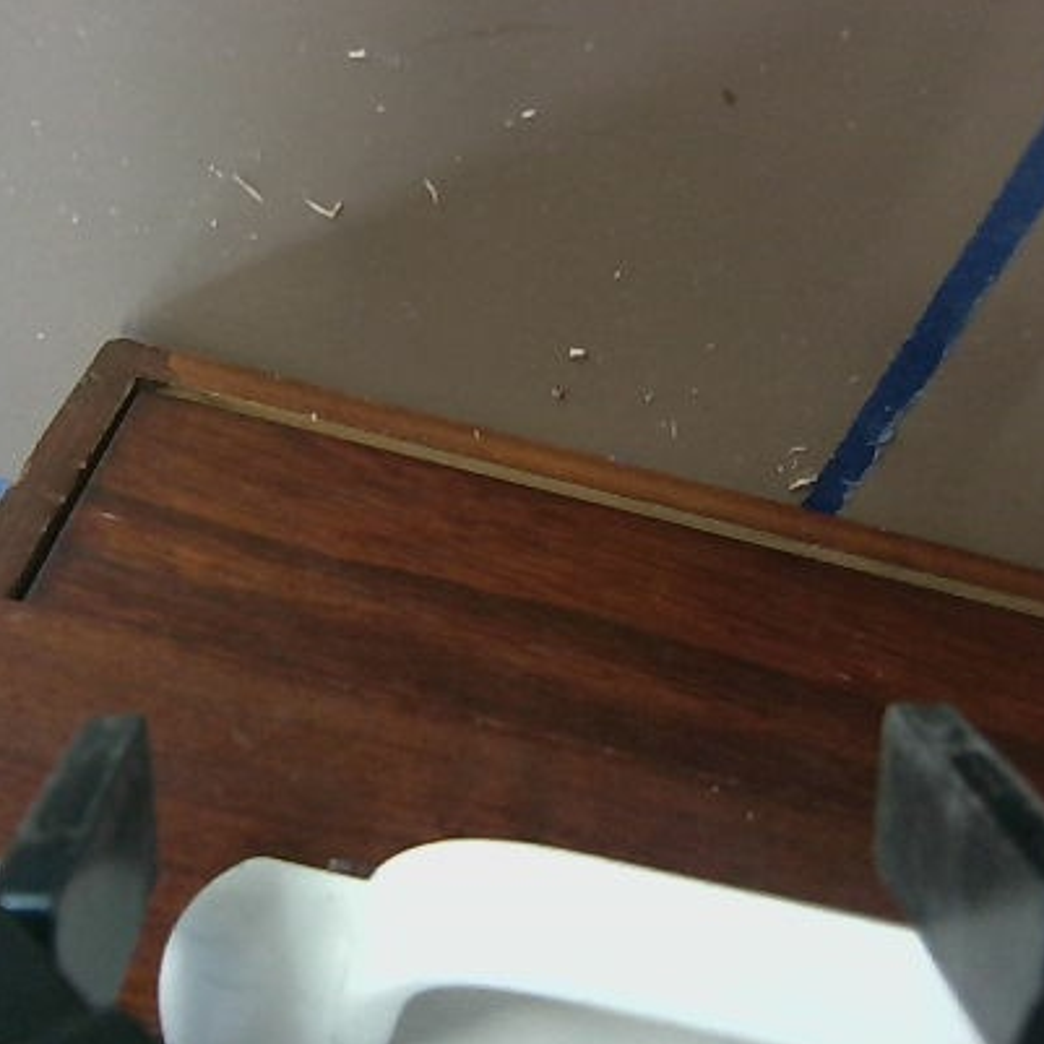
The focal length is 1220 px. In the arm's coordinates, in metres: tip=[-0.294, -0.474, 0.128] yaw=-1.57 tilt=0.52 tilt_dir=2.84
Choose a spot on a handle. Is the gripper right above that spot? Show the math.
Handle: at (615, 948)
Going straight down, the gripper lands at: (594, 206)
Gap right in the picture ≈ 0.017 m
Gap up in the picture ≈ -0.047 m
Picture right, in the arm's axes = (cos(yaw), sin(yaw)) = (cos(-1.57), sin(-1.57)) = (0.001, -1.000)
Picture up, in the arm's axes = (-sin(yaw), cos(yaw)) = (1.000, 0.001)
Move = gap right × picture right + gap up × picture up = 0.017 × (0.001, -1.000) + (-0.047) × (1.000, 0.001) = (-0.047, -0.017) m
New position = tip + move = (-0.294, -0.474) + (-0.047, -0.017) = (-0.341, -0.491) m
Distance to move = √((-0.047)² + (-0.017)²) = 0.050 m
Lined up (within 0.02 m)? 0.050 ≥ 0.02, so no
